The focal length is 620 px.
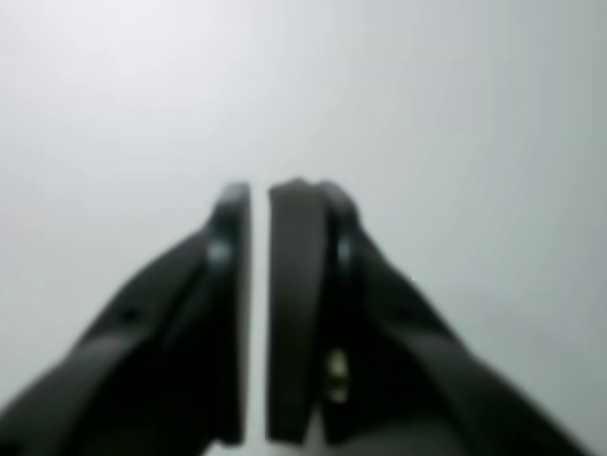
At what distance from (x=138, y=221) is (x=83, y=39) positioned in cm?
4.9

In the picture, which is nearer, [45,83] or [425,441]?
[425,441]

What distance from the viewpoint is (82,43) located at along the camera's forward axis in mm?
161

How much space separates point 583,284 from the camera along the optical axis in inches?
6.23

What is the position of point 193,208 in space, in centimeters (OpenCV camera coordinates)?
(-2.8, -0.5, 15.7)

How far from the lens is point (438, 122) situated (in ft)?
0.529

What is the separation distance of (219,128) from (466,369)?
0.340ft

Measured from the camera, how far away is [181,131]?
159mm

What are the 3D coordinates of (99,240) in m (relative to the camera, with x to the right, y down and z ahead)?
(-0.052, 0.003, 0.156)

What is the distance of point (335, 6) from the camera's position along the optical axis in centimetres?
16.4

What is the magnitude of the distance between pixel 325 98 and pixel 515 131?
0.049 metres

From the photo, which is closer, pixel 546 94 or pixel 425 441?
pixel 425 441

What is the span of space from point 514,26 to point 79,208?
120 millimetres

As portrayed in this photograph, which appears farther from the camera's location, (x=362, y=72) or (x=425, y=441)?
(x=362, y=72)

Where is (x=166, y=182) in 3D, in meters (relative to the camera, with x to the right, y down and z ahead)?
(-0.035, -0.011, 0.158)

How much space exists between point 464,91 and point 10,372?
135 mm

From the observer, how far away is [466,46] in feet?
0.537

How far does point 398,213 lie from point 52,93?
9.4 centimetres

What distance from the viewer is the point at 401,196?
0.522 ft

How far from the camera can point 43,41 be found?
0.526 ft

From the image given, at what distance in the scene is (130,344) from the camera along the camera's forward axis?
0.250 ft
